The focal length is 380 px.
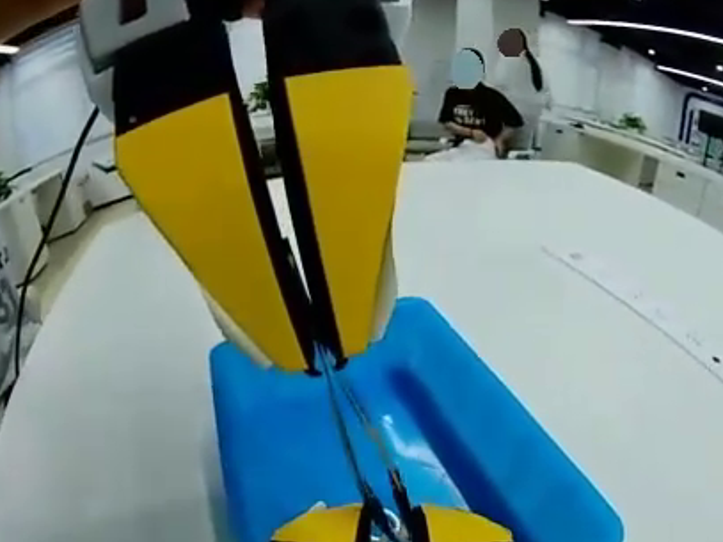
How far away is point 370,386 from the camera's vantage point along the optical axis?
0.716 ft

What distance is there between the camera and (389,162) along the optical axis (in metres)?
0.060

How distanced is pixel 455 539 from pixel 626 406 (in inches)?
7.65

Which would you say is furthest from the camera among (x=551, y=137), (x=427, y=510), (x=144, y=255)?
(x=551, y=137)

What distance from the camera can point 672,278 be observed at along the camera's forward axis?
1.135ft

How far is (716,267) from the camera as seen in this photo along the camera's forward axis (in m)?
0.389

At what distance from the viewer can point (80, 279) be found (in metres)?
0.398

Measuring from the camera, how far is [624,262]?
0.378m

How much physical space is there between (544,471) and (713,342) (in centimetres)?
28.9

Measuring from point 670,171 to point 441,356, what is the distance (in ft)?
8.799

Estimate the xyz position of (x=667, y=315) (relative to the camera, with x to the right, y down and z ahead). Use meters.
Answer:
(0.298, 0.030, 0.278)

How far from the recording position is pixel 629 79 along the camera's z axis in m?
4.102

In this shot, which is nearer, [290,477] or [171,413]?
[290,477]

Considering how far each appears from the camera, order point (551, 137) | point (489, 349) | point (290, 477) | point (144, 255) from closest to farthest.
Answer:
point (290, 477) → point (489, 349) → point (144, 255) → point (551, 137)

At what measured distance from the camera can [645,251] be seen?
0.412m

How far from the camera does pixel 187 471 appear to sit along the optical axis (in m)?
0.168

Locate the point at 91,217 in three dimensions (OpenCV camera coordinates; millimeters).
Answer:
(-3175, -778, 3585)

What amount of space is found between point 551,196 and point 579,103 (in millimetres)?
4965

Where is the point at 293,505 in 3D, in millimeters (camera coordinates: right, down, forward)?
(-34, 108, 150)

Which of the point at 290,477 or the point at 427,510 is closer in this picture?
the point at 427,510

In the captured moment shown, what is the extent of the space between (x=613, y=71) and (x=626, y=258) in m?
5.779

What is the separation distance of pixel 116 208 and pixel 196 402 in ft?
14.826
